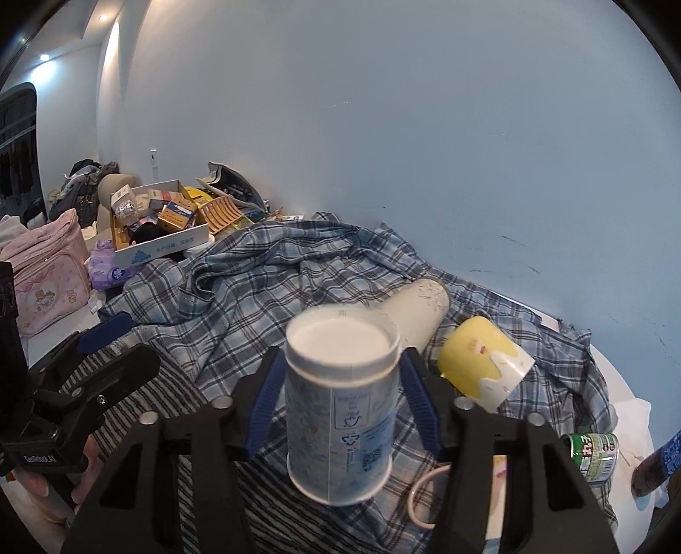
Along the viewing direction, how far away is the plaid cloth at <256, 281>?
[A] 39.2 centimetres
[B] 13.1 centimetres
[C] 7.6 centimetres
[D] 22.7 centimetres
[A]
Can you tell if the white paper coffee cup at <341, 409> is closer to the camera than the yellow mug at <485, 367>?
[A] Yes
[B] No
[A]
How far back from the lens is the point at <122, 271>?
[A] 34.0 centimetres
[B] 50.3 centimetres
[C] 23.0 centimetres
[D] 74.4 centimetres
[A]
Can you tell how far the pink mug at <426, 494> is from the camera?
[A] 25.8 centimetres
[B] 11.3 centimetres
[C] 17.0 centimetres
[C]
